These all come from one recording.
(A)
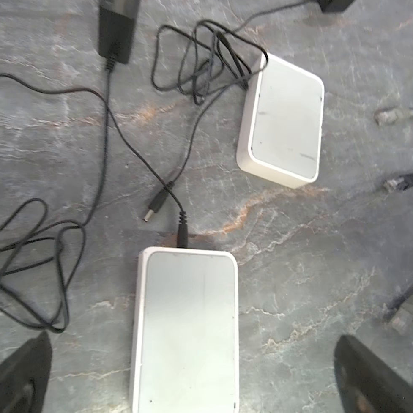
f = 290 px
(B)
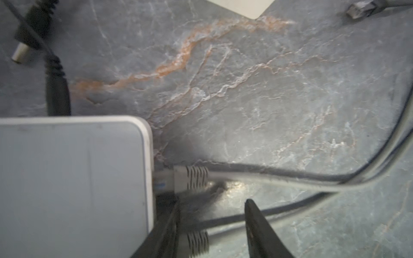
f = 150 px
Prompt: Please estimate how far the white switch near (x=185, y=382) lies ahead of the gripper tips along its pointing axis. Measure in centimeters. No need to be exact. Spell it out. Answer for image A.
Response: Five centimetres.

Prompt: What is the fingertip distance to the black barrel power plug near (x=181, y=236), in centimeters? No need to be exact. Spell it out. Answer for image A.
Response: Twelve centimetres.

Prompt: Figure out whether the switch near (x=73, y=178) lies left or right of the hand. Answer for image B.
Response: Left.

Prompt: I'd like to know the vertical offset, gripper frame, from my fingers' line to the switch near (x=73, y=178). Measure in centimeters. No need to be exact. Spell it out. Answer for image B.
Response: Up four centimetres.

